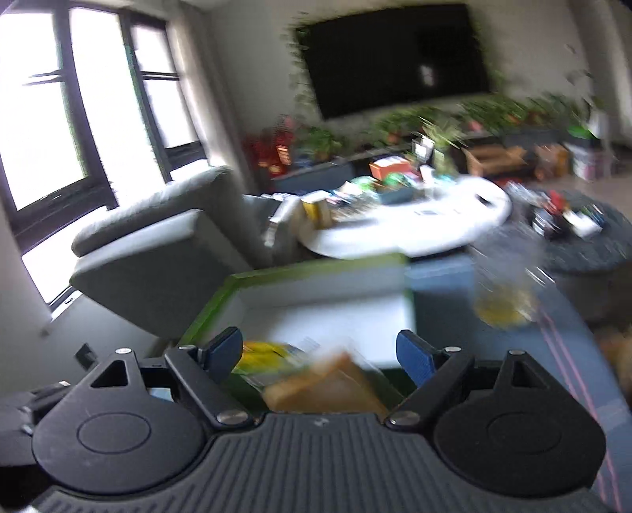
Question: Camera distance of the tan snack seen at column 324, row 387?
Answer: 19.0 centimeters

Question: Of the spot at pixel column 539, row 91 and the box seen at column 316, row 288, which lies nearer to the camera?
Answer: the box seen at column 316, row 288

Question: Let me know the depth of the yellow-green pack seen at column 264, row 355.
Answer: 31.1 centimeters

